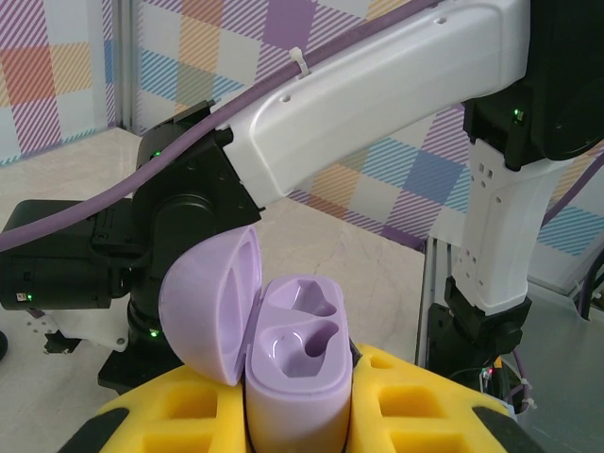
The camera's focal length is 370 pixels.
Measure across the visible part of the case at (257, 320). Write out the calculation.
True size ≈ 4.7 cm
Edges: (195, 245), (346, 427)
Size in pixels = √((346 − 195)² + (427 − 245)²) = 236 px
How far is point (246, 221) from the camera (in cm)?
22.2
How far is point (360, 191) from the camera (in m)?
0.776
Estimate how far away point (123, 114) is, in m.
0.849
